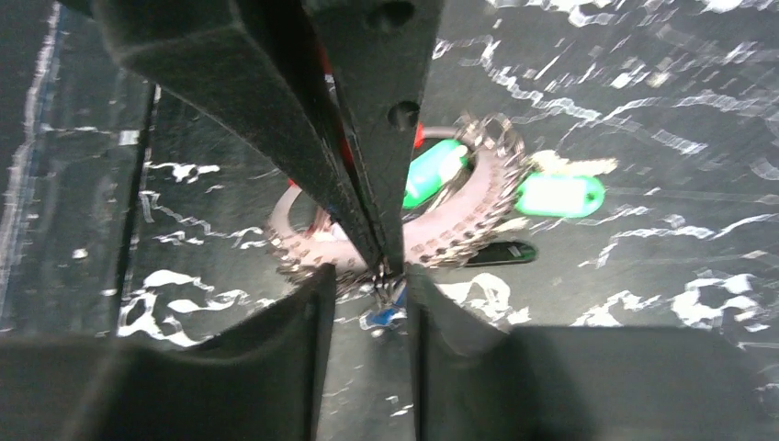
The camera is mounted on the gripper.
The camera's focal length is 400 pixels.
**Question:** If this photo were mirrored by mistake, on which side of the green tag seen at (556, 195) would the green key seen at (439, 163) appear, right or left?
**Answer:** right

**Question:** Which way, left or right, would the green key seen at (439, 163) travel in the picture if someone kicked it straight away from the green tag seen at (556, 195)?
**Answer:** left

